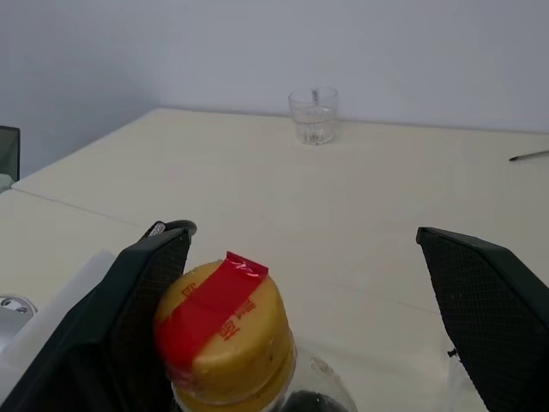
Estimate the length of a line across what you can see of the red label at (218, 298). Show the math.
True size ≈ 2.8 cm
Opposite edges: (172, 365), (246, 259)
Size in pixels = √((246 - 172)² + (365 - 259)²) = 129 px
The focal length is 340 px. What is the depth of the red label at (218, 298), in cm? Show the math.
Distance = focal length × true size / size in pixels = 340 × 2.8 / 129 = 7.4 cm
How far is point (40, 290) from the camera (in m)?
0.40
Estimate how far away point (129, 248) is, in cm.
7.4
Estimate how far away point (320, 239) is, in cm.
40.5
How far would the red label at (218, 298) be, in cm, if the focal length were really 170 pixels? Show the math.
Distance = focal length × true size / size in pixels = 170 × 2.8 / 129 = 3.7 cm
